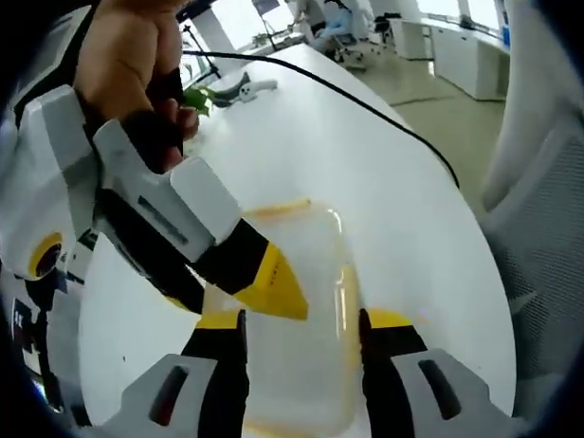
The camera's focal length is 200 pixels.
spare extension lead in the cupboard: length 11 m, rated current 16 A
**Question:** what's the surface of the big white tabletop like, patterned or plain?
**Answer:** It's plain white with no obvious pattern.

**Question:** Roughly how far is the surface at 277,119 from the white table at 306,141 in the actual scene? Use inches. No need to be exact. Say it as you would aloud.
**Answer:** Five inches.

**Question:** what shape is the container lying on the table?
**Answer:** rectangular with rounded corners

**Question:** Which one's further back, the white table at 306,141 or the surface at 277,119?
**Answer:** The surface at 277,119.

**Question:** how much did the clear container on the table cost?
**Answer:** I can't tell its price from a photo.

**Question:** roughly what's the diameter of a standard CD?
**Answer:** about 12 cm

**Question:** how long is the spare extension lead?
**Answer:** The spare extension lead is 11 m long.

